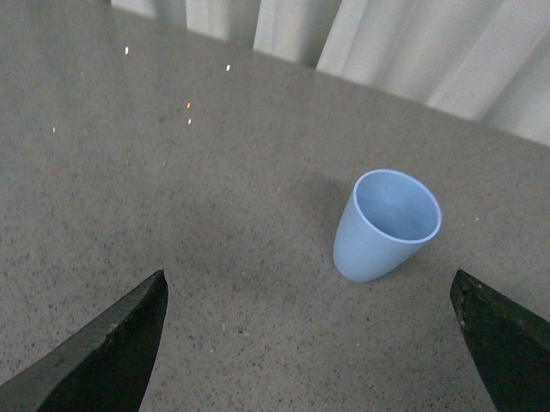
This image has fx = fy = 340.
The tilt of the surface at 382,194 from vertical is 11 deg.
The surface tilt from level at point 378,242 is 82 deg.
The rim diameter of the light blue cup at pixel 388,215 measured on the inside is 7.4cm.
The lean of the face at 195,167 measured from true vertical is 90 deg.
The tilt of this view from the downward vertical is 40 deg.
